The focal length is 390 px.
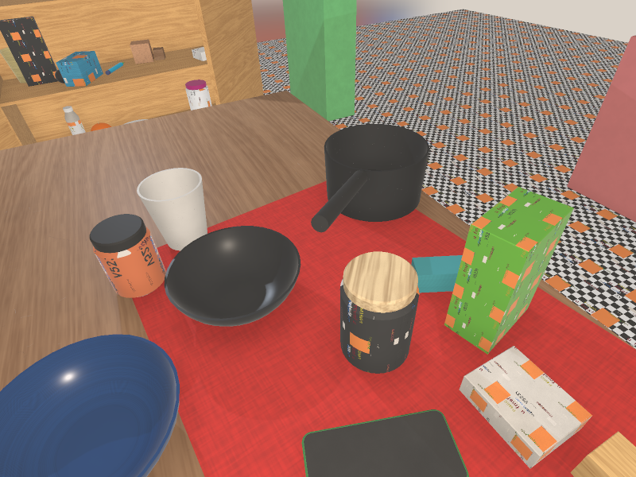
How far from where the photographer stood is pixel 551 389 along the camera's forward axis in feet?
1.23

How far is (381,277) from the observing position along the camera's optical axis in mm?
377

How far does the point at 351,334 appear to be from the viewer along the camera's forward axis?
39.6 centimetres

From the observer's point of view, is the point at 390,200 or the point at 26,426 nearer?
the point at 26,426

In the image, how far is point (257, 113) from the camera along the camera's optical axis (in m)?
1.02

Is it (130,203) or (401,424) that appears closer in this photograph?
(401,424)

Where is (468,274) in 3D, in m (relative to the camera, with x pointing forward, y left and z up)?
(0.405, -0.157, -0.038)

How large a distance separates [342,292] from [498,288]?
0.15 m

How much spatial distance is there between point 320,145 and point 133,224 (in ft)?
1.56

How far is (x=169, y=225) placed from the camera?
559mm

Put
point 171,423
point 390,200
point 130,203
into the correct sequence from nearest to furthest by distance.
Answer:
point 171,423, point 390,200, point 130,203

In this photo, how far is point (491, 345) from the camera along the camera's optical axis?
42.9cm

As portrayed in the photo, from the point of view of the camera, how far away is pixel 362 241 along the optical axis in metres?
0.60

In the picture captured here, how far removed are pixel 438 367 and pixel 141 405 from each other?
319 mm

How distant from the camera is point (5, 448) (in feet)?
1.17

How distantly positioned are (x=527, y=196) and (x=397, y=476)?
0.30 meters

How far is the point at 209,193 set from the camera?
2.382 feet

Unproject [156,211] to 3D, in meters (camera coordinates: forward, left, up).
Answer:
(0.540, 0.225, 0.038)

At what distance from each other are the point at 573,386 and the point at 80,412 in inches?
20.18

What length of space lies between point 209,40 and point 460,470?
110.7cm

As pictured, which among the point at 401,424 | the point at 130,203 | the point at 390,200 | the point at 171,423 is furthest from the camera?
the point at 130,203

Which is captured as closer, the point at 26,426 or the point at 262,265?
the point at 26,426

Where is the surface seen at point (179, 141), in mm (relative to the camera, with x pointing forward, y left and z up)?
(906, 323, 227)
